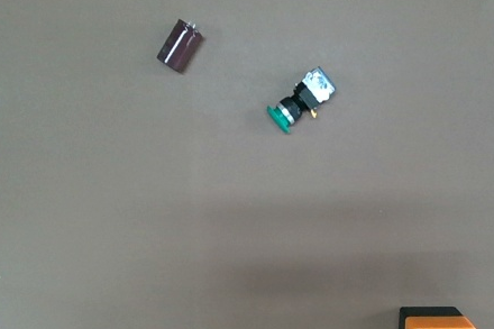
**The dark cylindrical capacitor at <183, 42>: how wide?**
3.1 cm

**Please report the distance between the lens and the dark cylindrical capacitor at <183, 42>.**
48.8 cm

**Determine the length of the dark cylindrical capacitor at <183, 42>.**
5.5 cm

